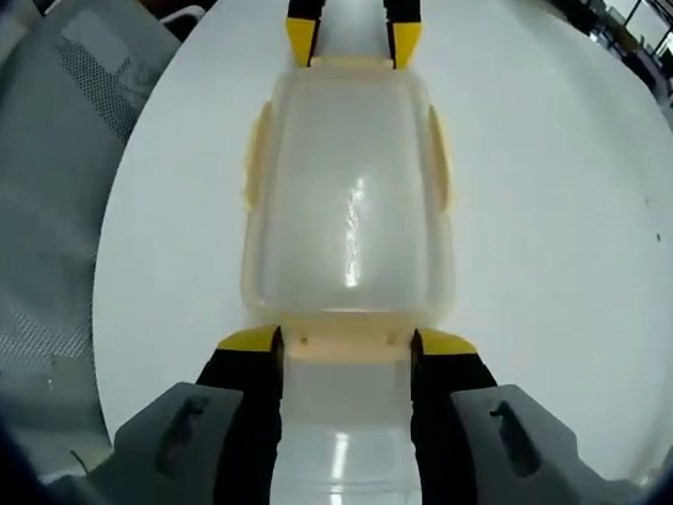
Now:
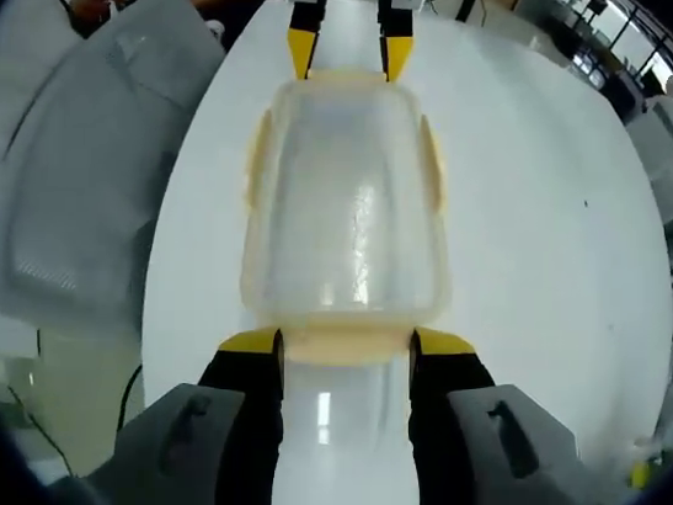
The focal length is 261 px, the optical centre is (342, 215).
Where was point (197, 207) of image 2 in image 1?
[126, 307]
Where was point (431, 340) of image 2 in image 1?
on the gripper
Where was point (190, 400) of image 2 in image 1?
on the gripper
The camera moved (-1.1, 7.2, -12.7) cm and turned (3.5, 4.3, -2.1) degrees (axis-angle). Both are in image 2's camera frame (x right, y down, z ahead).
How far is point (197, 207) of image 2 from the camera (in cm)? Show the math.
In image 1: (126, 307)
Lens distortion: too large to triangulate
Estimated depth ≈ 23.5 cm
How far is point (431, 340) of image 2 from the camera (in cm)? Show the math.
In image 1: it moves with the camera, so can't triangulate
Estimated depth ≈ 9.3 cm
